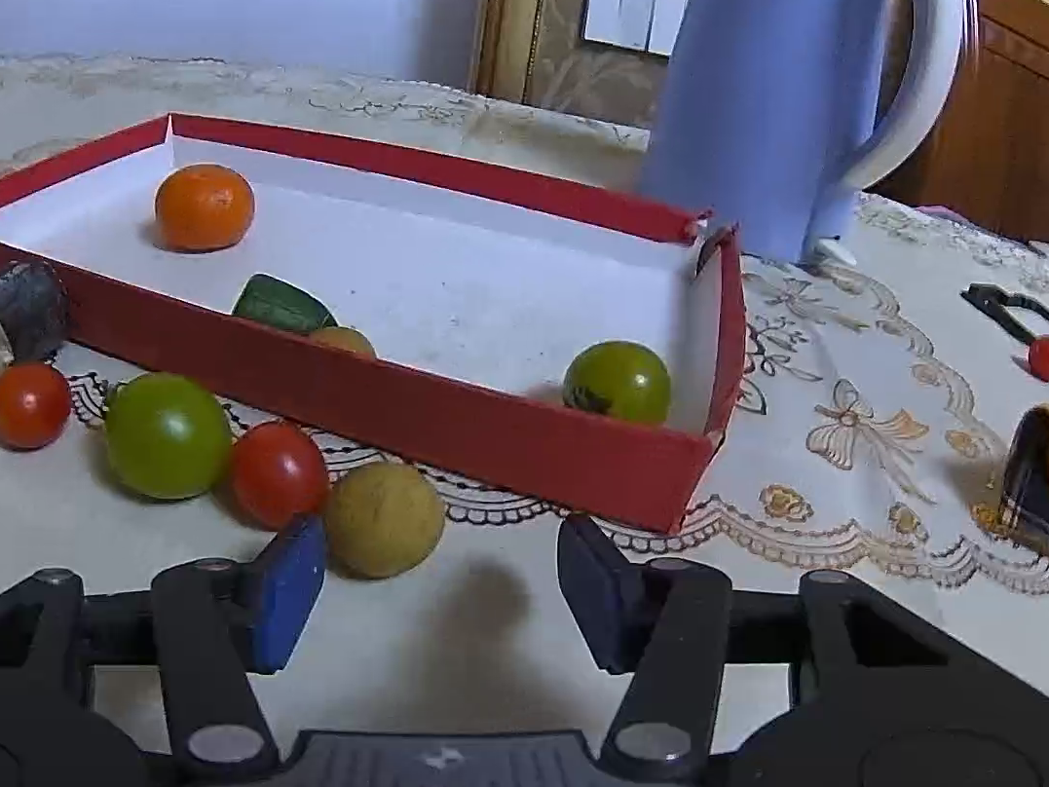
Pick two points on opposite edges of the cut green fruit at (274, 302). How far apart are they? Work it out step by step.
Actual size: about 3.3 cm
Endpoints: (242, 293), (335, 320)
Size in pixels = sqrt((335 - 242)^2 + (320 - 293)^2) = 97 px
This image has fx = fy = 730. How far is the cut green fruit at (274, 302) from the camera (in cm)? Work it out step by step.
Depth = focal length * actual size / size in pixels = 730 * 3.3 / 97 = 24.8 cm
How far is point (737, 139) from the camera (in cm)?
38.9
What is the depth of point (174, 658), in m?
0.07
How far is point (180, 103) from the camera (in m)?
0.55
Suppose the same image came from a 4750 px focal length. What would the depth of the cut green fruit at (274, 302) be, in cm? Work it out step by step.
Depth = focal length * actual size / size in pixels = 4750 * 3.3 / 97 = 161.6 cm
